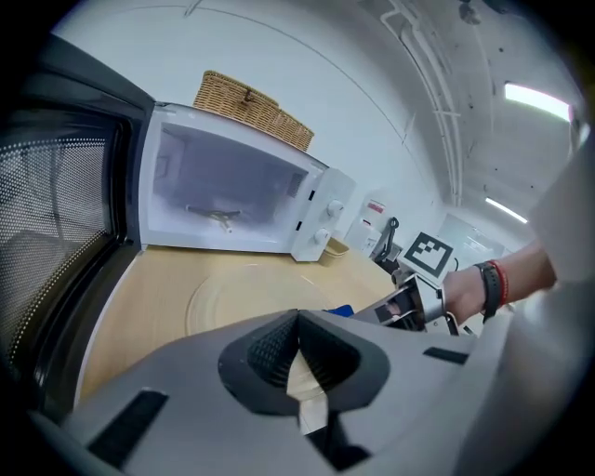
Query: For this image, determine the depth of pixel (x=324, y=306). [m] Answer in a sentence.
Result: Pixel (x=324, y=306) has a depth from the camera of 0.268 m.
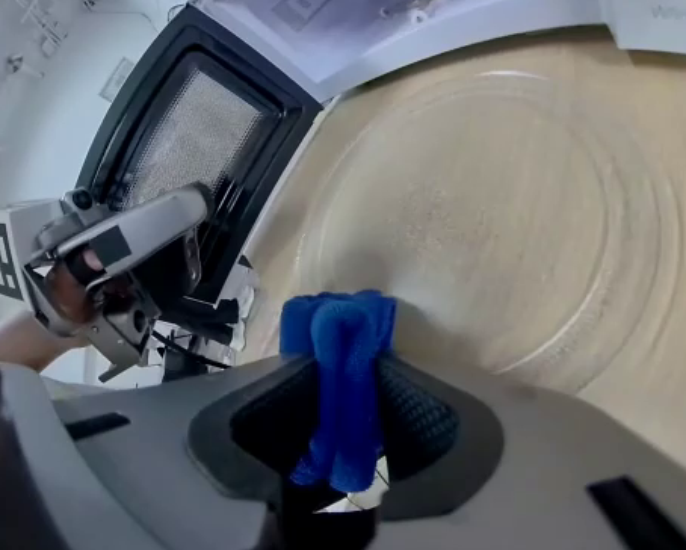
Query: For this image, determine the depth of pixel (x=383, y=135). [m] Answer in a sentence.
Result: Pixel (x=383, y=135) has a depth from the camera of 0.188 m.
